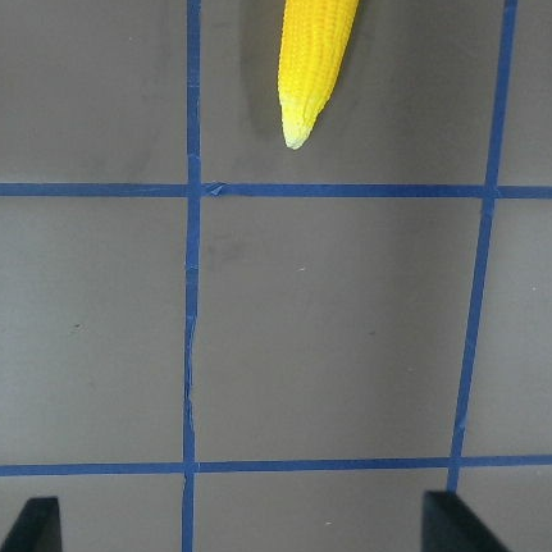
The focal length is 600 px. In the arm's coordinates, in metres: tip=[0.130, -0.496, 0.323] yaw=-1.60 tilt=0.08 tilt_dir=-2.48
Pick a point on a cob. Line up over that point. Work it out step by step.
Cob: pixel (320, 10)
Spot straight below the gripper: (188, 293)
Offset right in the picture ≈ 0.091 m
Offset up in the picture ≈ 0.201 m
Picture right, in the arm's axes = (cos(yaw), sin(yaw)) = (cos(-1.60), sin(-1.60)) = (-0.029, -1.000)
Picture up, in the arm's axes = (-sin(yaw), cos(yaw)) = (1.000, -0.029)
Move = offset right × picture right + offset up × picture up = 0.091 × (-0.029, -1.000) + 0.201 × (1.000, -0.029) = (0.198, -0.097) m
New position = tip + move = (0.130, -0.496) + (0.198, -0.097) = (0.328, -0.593) m
Length of the move = √(0.198² + (-0.097)²) = 0.220 m
Lined up before the move (within 0.02 m)? 0.220 ≥ 0.02, so no
